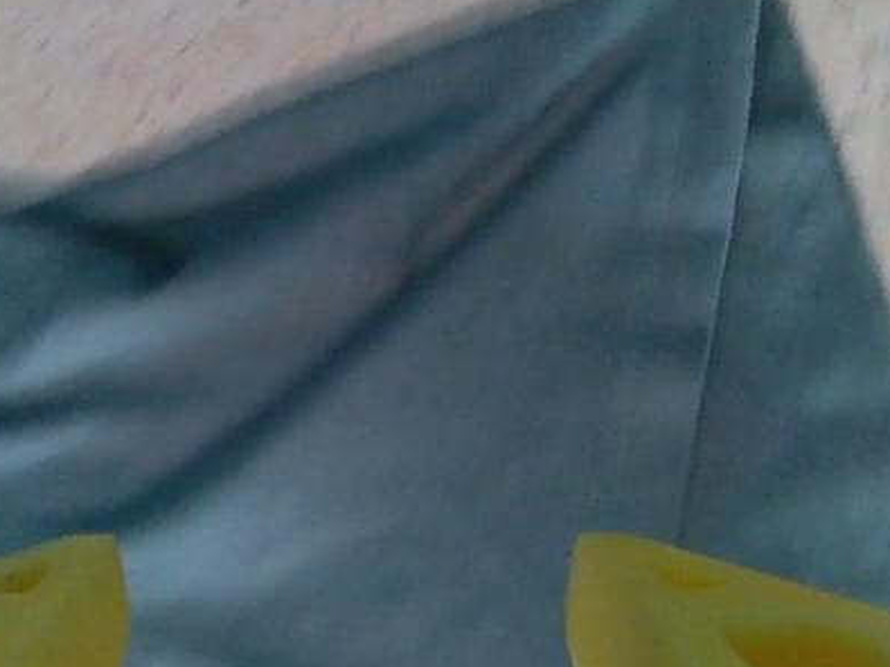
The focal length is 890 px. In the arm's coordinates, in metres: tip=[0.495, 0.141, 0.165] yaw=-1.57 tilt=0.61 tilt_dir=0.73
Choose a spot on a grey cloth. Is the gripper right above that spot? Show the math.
Grey cloth: at (526, 285)
Going straight down, the gripper lands at: (589, 370)
Gap right in the image ~ -0.016 m
Gap up in the image ~ 0.022 m
Image right, in the arm's axes = (cos(yaw), sin(yaw)) = (cos(-1.57), sin(-1.57)) = (0.001, -1.000)
Image up, in the arm's axes = (-sin(yaw), cos(yaw)) = (1.000, 0.001)
Move = gap right * image right + gap up * image up = -0.016 * (0.001, -1.000) + 0.022 * (1.000, 0.001) = (0.022, 0.016) m
Goal = tip + move = (0.495, 0.141) + (0.022, 0.016) = (0.517, 0.157) m
Length of the move = sqrt(0.022**2 + 0.016**2) = 0.027 m
Lined up (within 0.02 m)? 0.027 >= 0.02, so no
